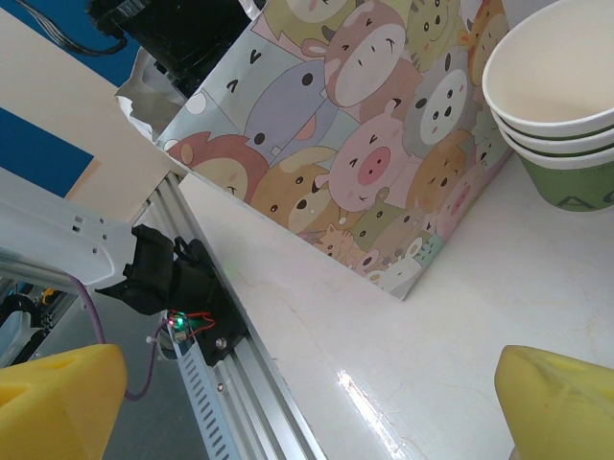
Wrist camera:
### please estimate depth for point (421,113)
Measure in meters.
0.232

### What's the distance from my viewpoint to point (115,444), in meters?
0.527

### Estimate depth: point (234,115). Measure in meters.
0.169

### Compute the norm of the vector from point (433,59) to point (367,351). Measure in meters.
0.256

